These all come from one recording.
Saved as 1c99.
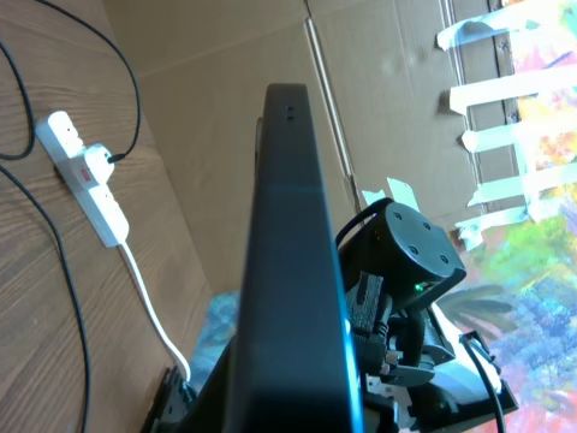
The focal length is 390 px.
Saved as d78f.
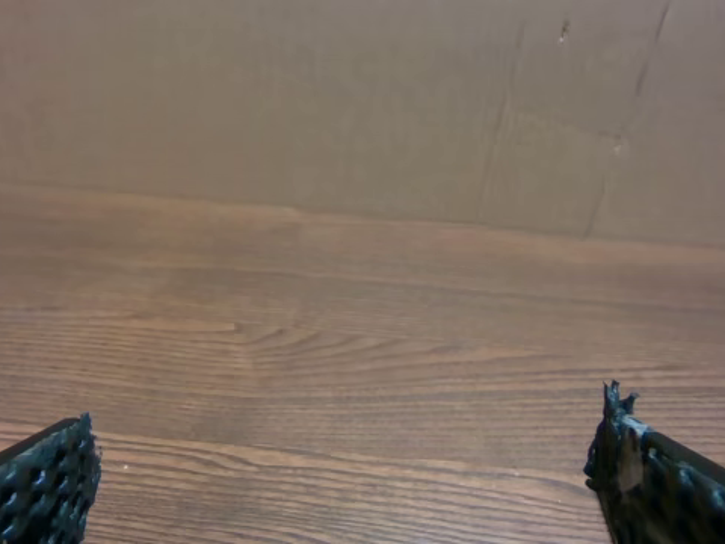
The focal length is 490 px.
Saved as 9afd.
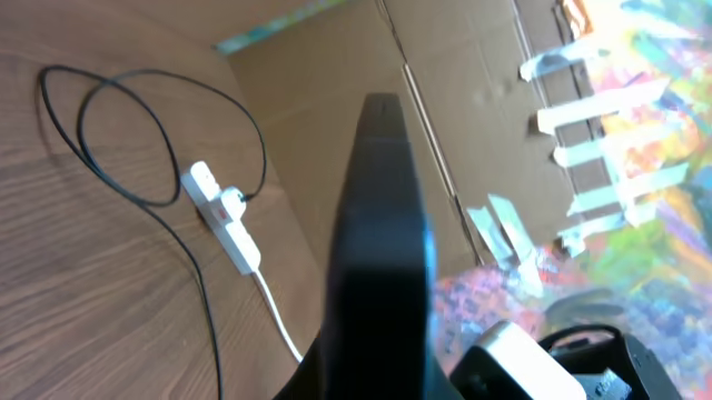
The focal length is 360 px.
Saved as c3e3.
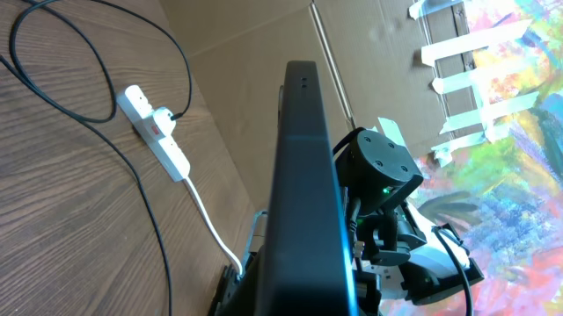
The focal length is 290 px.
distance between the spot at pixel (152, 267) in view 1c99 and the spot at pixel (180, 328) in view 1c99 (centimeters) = 14.5
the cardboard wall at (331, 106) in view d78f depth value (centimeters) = 56.0
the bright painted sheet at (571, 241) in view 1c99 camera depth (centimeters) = 107.9
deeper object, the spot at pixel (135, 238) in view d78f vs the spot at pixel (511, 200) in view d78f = spot at pixel (511, 200) in view d78f
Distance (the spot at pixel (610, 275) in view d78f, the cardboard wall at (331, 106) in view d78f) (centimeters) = 36.2
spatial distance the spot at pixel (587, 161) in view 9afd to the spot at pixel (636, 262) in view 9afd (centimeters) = 33.2
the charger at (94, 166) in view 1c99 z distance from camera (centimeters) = 50.8
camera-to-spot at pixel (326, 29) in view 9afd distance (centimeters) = 95.3
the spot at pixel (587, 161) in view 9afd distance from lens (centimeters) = 96.8
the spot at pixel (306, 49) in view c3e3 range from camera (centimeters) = 91.3
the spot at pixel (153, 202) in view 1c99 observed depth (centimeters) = 82.0
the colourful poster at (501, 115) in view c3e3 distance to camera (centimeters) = 96.1
